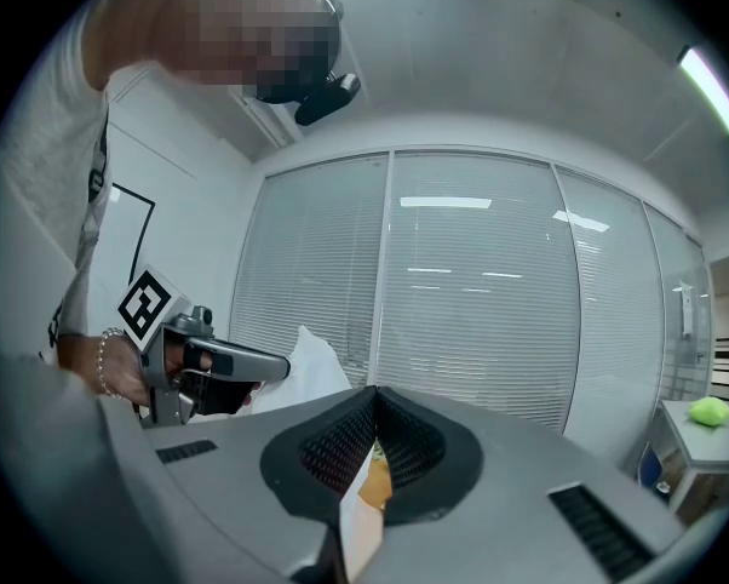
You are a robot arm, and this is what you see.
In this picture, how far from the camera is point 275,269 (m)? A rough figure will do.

1.23 meters.

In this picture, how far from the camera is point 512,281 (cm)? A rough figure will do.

Estimated at 82 centimeters.

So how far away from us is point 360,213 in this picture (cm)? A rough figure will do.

The camera is 113 centimeters from point 360,213.

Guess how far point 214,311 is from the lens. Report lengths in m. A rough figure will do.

It's about 1.29 meters away.

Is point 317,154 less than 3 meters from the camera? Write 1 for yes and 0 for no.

1

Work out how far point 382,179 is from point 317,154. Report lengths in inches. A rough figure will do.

About 28 inches, straight-line.

